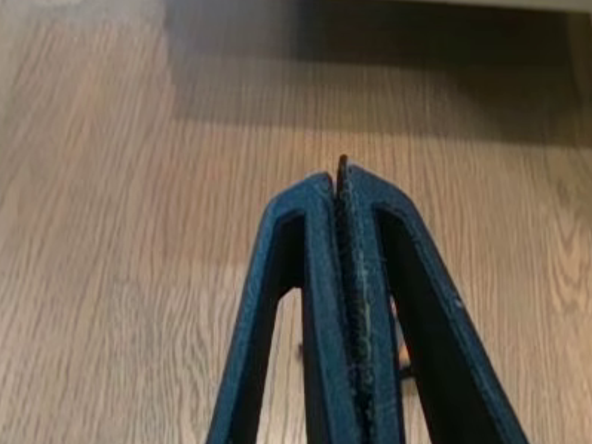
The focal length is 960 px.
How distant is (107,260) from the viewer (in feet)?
2.725

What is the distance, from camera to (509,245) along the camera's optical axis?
879 mm

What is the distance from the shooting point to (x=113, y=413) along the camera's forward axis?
75.3 centimetres

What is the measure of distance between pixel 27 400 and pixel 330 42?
0.485 m

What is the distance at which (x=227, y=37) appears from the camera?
99.3 centimetres

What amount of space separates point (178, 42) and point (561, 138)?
40.1 centimetres

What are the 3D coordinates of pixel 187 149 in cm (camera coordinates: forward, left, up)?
(90.6, 10.7, 7.0)

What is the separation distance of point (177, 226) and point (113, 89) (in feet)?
0.576

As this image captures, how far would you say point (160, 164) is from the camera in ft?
2.932

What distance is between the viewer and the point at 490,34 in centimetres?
103.3

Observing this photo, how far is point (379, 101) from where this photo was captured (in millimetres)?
961

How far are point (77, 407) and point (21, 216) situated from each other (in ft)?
0.641

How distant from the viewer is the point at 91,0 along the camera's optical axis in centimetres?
100.5

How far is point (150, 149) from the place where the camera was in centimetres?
90.2

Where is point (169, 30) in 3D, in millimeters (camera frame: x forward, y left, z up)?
(990, 136, 200)

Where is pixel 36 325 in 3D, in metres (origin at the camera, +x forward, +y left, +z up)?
(0.790, 0.222, -0.087)
